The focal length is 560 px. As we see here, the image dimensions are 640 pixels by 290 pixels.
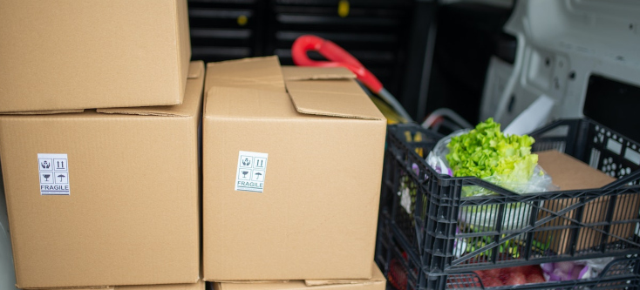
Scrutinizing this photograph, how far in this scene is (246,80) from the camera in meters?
1.59

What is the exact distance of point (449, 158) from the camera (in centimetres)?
152

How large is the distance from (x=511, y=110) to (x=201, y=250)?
1.59 m

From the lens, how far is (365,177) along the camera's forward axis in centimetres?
135

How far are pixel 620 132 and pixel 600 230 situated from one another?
0.54m

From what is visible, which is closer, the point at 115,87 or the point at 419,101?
the point at 115,87

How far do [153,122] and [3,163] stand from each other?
33cm

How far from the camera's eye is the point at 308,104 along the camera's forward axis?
1.34 meters

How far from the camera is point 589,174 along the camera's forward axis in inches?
63.1

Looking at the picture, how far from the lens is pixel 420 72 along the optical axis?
3.17 m

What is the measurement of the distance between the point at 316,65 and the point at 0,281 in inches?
47.4

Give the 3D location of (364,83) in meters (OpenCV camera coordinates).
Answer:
(0.17, -0.24, 2.16)

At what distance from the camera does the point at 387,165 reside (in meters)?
1.69

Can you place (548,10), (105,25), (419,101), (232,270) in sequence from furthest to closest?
(419,101) → (548,10) → (232,270) → (105,25)

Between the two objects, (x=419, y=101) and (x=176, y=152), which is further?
(x=419, y=101)

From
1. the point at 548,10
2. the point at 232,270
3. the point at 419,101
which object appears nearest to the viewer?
the point at 232,270

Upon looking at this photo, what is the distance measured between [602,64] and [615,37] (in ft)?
0.44

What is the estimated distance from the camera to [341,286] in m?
1.43

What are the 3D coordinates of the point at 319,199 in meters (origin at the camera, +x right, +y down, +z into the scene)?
(0.00, 0.13, 1.34)

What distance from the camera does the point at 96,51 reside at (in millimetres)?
1176

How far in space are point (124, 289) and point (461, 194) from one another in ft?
2.82

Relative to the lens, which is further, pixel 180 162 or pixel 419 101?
pixel 419 101

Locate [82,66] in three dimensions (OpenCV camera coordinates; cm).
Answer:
(-50, -16, 118)
